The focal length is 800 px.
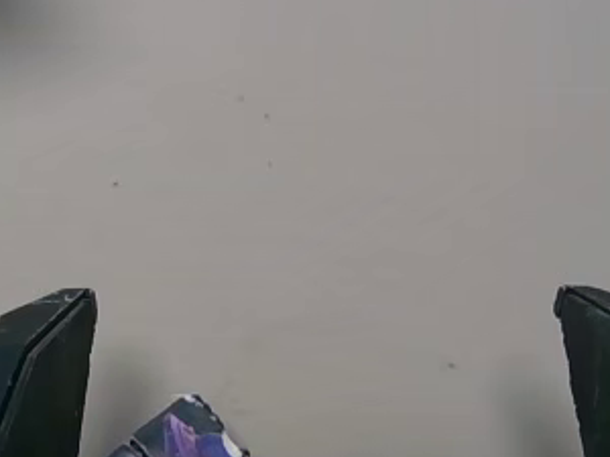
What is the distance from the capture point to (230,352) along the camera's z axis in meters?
0.150

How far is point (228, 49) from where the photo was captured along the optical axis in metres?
0.187

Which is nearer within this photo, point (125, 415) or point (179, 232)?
point (125, 415)

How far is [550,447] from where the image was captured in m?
0.159

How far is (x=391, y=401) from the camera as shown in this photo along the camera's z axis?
15.4cm

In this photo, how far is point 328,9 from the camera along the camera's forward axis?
20.2 centimetres

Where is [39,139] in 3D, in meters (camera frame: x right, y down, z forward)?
(-0.054, -0.018, 0.162)

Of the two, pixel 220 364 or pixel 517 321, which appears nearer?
pixel 220 364

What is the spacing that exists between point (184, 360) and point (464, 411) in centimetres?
5.6

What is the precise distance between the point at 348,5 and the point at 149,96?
0.198ft

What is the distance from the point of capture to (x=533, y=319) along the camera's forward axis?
0.567 ft

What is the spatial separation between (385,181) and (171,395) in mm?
69

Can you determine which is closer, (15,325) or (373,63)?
(15,325)

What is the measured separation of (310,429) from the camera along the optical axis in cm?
14.7

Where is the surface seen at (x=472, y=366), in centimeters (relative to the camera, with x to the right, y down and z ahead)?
(3.4, 2.8, 16.3)

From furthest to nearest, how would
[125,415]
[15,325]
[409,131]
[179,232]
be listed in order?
[409,131] → [179,232] → [125,415] → [15,325]

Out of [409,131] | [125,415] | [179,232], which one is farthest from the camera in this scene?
[409,131]

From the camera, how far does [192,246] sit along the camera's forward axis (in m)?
0.159

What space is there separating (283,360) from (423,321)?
0.104ft

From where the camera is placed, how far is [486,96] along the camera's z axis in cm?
20.2

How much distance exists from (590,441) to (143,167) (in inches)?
3.94

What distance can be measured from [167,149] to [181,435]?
0.068 metres

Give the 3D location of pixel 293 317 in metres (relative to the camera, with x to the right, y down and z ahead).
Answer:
(-0.002, 0.018, 0.157)
